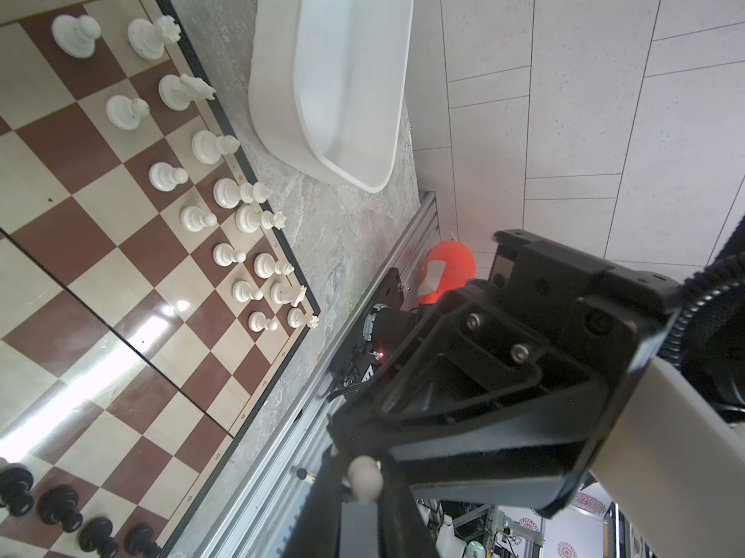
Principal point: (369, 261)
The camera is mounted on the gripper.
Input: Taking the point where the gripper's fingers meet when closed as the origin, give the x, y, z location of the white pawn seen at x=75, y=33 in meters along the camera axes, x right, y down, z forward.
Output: (-0.130, -0.162, 0.061)
